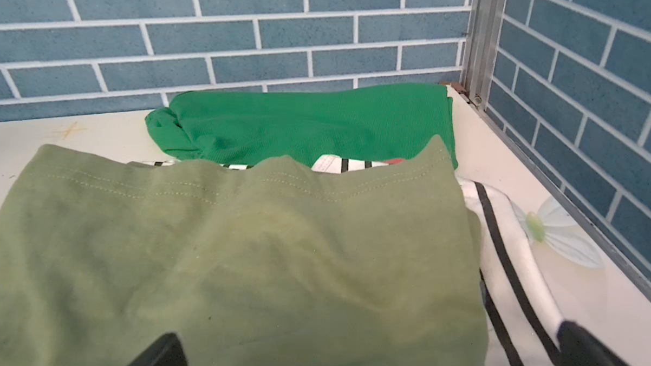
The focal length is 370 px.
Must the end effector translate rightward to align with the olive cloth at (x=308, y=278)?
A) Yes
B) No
B
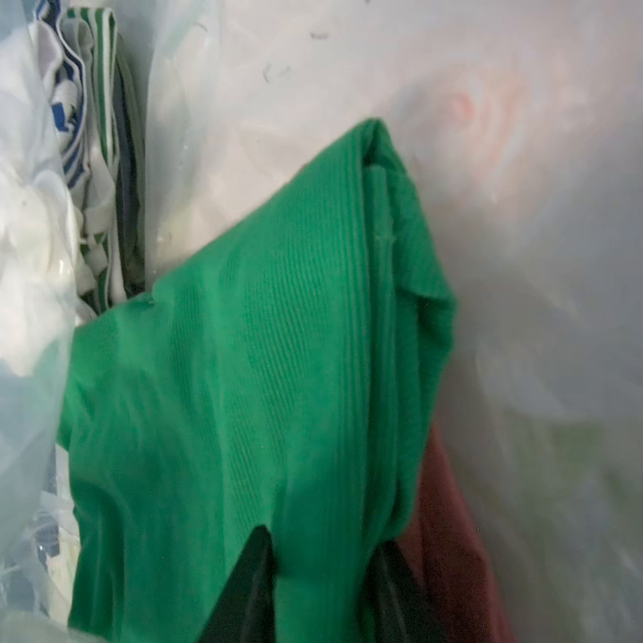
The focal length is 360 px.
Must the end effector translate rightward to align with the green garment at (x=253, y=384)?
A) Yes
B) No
B
